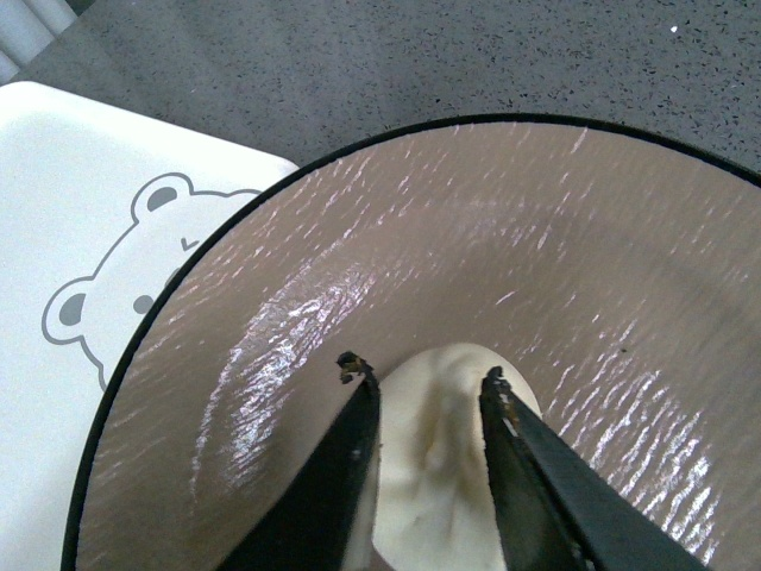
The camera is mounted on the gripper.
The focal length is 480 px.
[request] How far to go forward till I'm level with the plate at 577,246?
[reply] ~5.8 cm.
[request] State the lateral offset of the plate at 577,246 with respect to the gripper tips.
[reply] 5.3 cm to the right.
